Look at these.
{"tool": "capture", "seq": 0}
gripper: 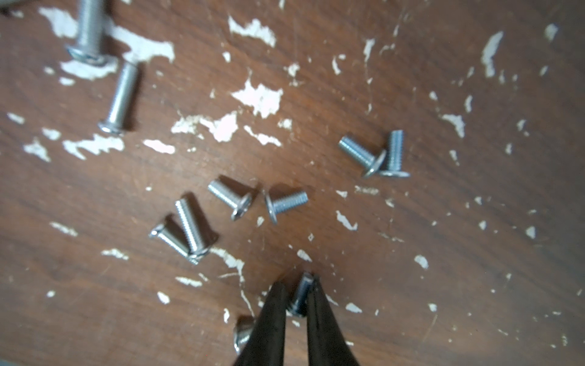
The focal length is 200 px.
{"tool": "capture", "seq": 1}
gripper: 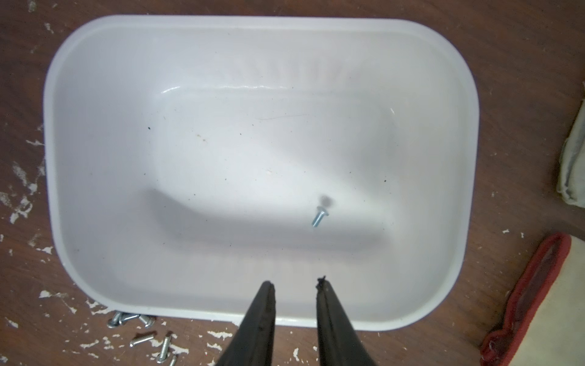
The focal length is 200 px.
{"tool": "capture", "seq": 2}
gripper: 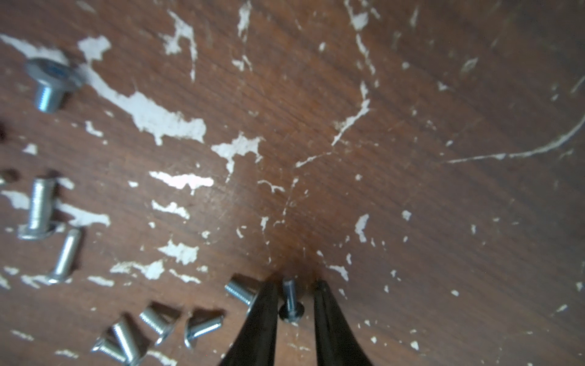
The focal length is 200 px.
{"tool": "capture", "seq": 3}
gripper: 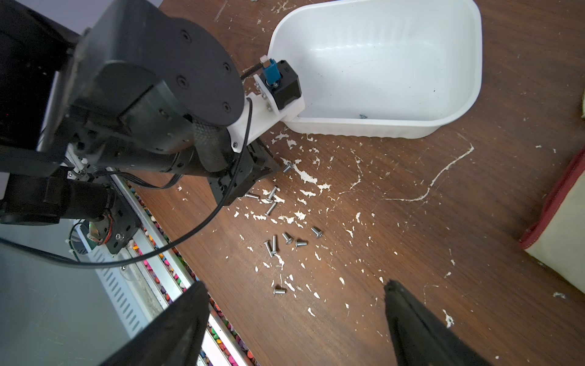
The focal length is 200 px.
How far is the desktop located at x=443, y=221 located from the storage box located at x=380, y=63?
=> approx. 22.1 centimetres
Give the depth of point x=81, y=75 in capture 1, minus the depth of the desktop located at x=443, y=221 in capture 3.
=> -12.4 centimetres
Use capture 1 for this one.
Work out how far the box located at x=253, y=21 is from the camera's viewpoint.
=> approx. 11.2 centimetres
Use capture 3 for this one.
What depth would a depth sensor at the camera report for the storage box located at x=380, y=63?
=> approx. 30.3 centimetres
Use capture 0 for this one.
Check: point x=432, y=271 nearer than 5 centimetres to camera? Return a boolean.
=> false
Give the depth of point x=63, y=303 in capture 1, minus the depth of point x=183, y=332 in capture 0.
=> 10.1 centimetres
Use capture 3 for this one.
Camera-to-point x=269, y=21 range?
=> approx. 38.2 centimetres
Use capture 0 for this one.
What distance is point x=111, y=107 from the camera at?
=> approx. 6.8 centimetres
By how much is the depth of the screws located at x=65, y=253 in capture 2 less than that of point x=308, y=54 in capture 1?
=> 5.9 centimetres
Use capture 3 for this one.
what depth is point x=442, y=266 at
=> approx. 23.7 centimetres
